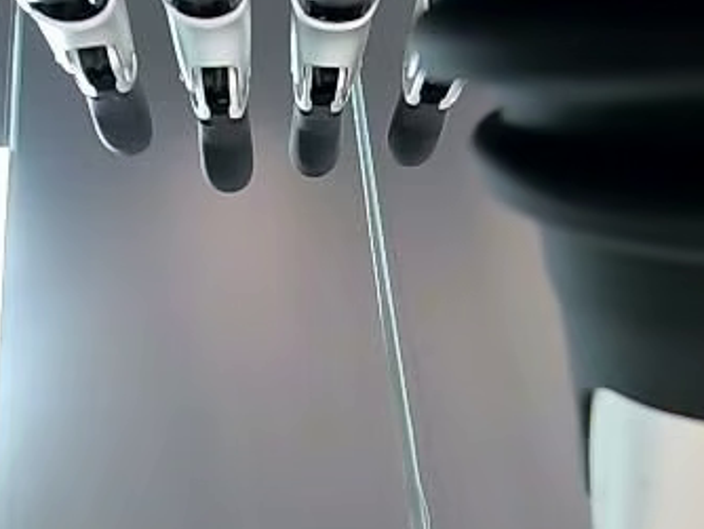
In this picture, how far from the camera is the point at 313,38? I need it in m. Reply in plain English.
Seen from the camera, the point at 313,38 lies at a depth of 0.161 m.

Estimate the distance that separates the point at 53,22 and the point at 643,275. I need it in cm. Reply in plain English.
The actual distance between the point at 53,22 and the point at 643,275 is close to 12.8 cm.

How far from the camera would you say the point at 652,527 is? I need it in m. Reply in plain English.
In camera coordinates, the point at 652,527 has a depth of 0.091 m.

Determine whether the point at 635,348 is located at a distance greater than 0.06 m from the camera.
Yes

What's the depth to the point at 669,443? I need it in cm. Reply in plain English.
The z-distance from the camera to the point at 669,443 is 8.2 cm.

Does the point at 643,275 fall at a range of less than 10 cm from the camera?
Yes

